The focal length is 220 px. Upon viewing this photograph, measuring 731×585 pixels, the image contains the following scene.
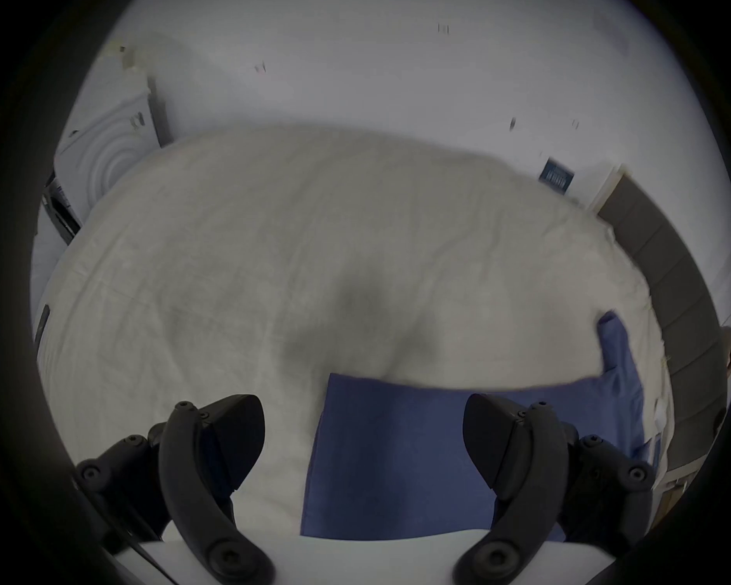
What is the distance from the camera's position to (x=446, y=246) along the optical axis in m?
0.302

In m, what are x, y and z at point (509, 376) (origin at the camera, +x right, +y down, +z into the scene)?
(0.166, 0.096, 0.206)

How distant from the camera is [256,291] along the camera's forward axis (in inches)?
8.98

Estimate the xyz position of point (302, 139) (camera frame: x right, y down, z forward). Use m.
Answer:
(-0.179, -0.436, 0.515)

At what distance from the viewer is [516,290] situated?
27.5 cm

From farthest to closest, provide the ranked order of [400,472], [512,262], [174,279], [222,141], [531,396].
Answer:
[222,141] > [512,262] > [174,279] > [531,396] > [400,472]

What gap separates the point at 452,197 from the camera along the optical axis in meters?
0.391

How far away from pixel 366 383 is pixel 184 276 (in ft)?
0.867

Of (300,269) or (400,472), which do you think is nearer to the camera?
(400,472)

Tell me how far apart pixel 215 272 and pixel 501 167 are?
85.6 centimetres

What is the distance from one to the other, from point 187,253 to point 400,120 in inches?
31.47

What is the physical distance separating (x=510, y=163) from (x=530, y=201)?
36.8cm

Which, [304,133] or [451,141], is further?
[451,141]

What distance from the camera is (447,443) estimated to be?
0.538ft

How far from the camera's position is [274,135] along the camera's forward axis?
53.6 centimetres

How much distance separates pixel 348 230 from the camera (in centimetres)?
29.7

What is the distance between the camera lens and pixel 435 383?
197mm

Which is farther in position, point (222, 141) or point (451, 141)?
point (451, 141)

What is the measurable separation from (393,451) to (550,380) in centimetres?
22.3

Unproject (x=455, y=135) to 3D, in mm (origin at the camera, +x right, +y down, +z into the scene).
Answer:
(342, -592, 650)

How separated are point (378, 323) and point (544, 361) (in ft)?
0.751

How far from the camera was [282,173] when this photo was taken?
0.381 meters

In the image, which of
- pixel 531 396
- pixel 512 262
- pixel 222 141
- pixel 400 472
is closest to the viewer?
pixel 400 472
